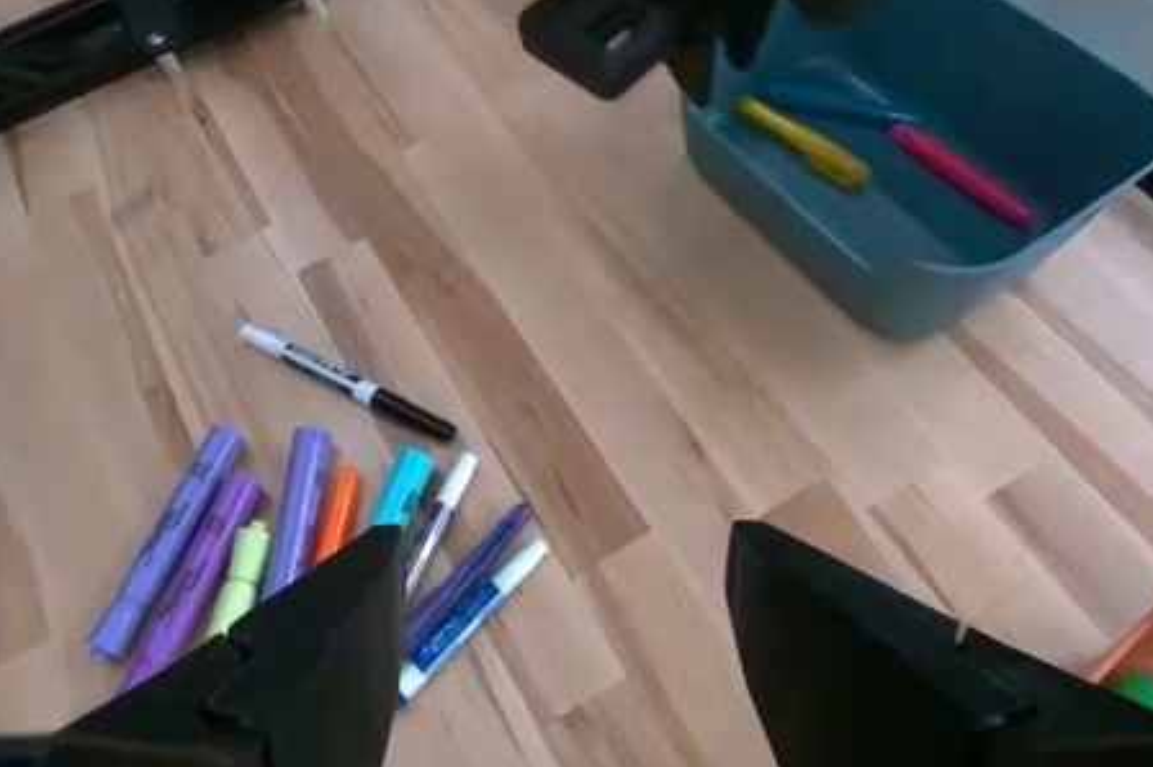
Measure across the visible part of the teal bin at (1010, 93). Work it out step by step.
Actual span ≈ 15.9 cm
Edge pixels: (798, 264), (1029, 18)
Span in the image = √((1029 - 798)² + (264 - 18)²) = 337 px
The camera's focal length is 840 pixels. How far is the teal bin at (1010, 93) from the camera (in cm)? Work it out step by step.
Depth = focal length × actual span / span in the image = 840 × 15.9 / 337 = 39.6 cm
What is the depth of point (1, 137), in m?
0.558
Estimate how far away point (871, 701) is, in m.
0.073
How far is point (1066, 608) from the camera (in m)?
0.348
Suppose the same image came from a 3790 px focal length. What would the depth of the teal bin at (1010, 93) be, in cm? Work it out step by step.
Depth = focal length × actual span / span in the image = 3790 × 15.9 / 337 = 178.8 cm
